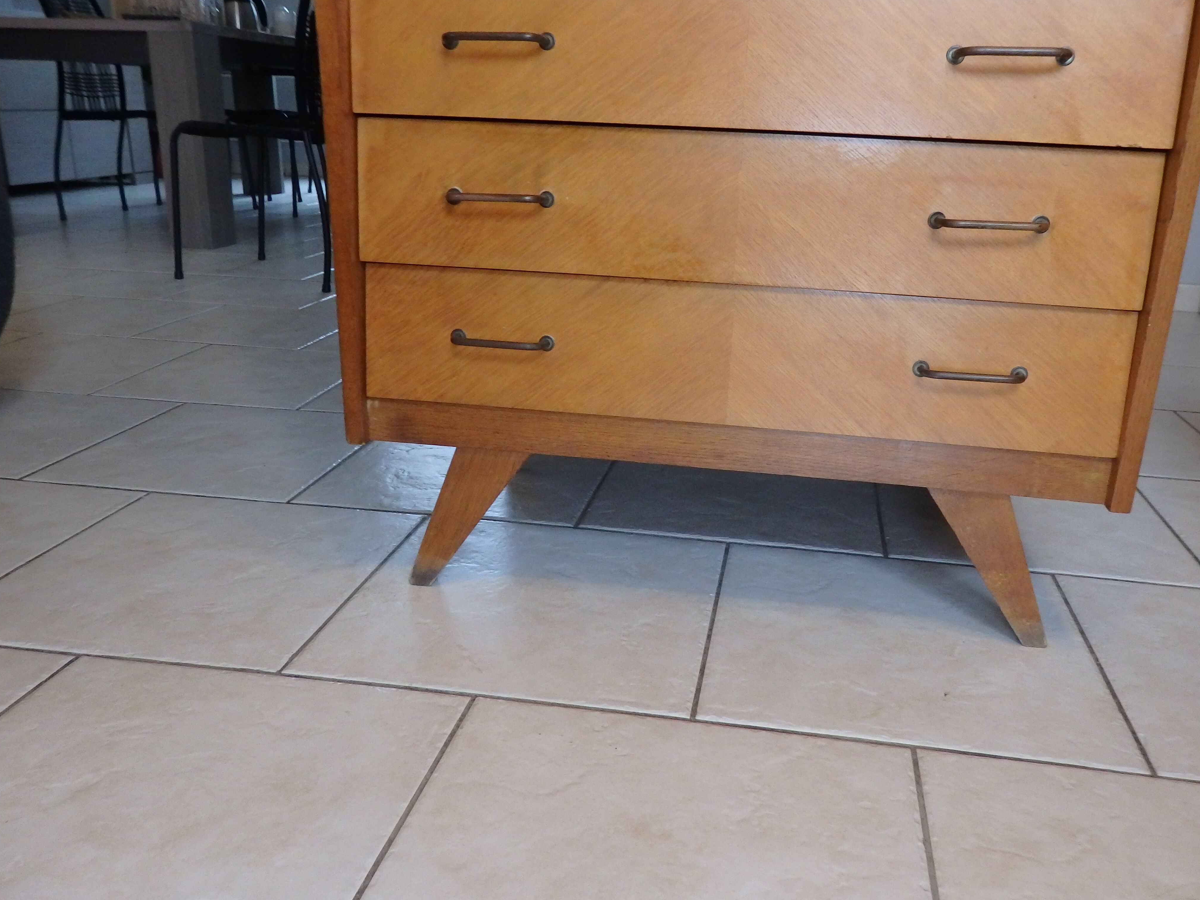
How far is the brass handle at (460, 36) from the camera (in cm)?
95.6
